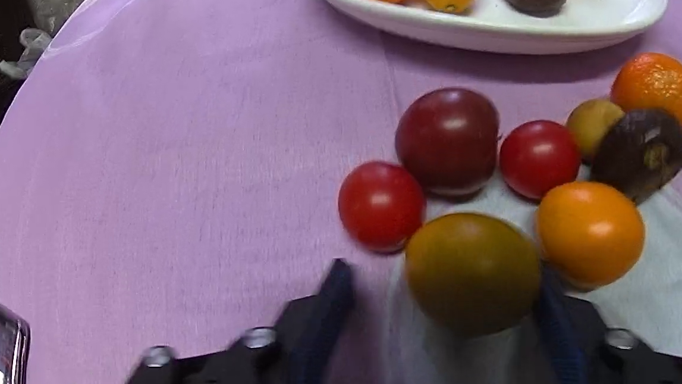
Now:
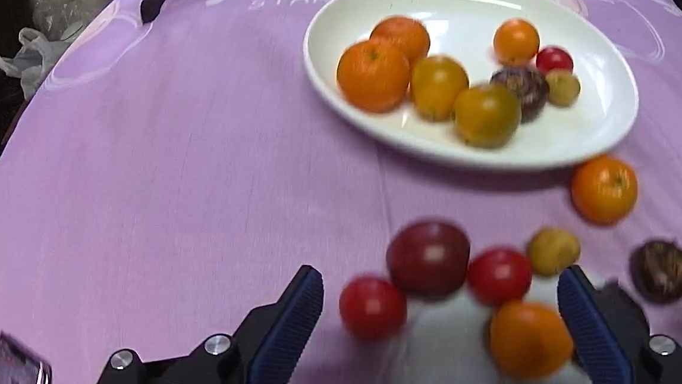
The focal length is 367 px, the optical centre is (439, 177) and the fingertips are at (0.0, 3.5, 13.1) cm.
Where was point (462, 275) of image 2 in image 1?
[491, 161]
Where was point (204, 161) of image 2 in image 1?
[194, 80]
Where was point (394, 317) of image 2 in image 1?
[409, 215]
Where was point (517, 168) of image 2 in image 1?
[543, 47]
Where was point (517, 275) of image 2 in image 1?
[561, 152]
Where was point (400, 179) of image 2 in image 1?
[411, 71]
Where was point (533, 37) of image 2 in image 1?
out of view
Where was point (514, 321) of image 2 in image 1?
[567, 203]
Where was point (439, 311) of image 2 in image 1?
[466, 208]
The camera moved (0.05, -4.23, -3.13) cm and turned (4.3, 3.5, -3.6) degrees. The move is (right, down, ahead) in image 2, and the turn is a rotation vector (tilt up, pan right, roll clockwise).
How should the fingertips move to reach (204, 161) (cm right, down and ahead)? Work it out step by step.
In image 1: (194, 80)
Lens distortion: too large to triangulate
Estimated depth ≈ 20.3 cm
Right of the camera ≈ -15.3 cm
Down from the camera ≈ -1.1 cm
From the fingertips = (right, down, depth) - fingertips = (-15.3, -1.1, 20.3) - (0.0, 3.5, 13.1) = (-15.3, -4.6, 7.2) cm
Between the fingers? no
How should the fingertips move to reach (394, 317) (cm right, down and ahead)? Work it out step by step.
In image 1: (409, 215)
Lens distortion: too large to triangulate
Estimated depth ≈ 14.7 cm
Right of the camera ≈ -1.9 cm
Down from the camera ≈ 5.9 cm
From the fingertips = (right, down, depth) - fingertips = (-1.9, 5.9, 14.7) - (0.0, 3.5, 13.1) = (-1.9, 2.4, 1.6) cm
Between the fingers? no
